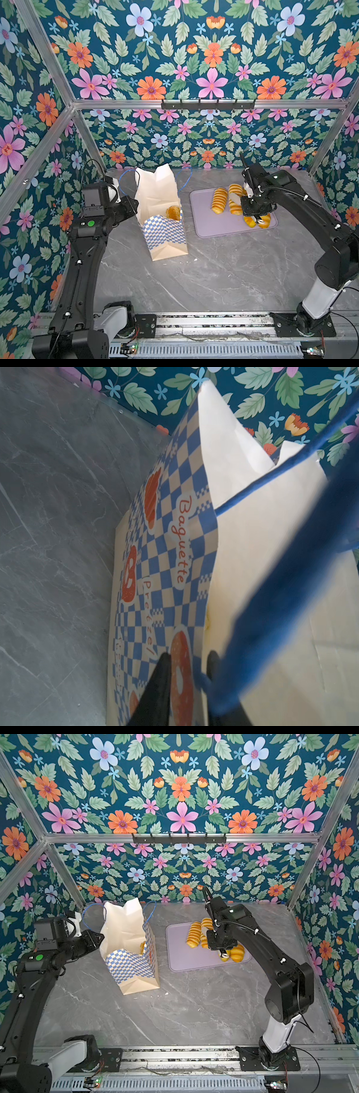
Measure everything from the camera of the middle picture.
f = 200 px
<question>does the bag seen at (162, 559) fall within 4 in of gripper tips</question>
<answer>Yes.</answer>
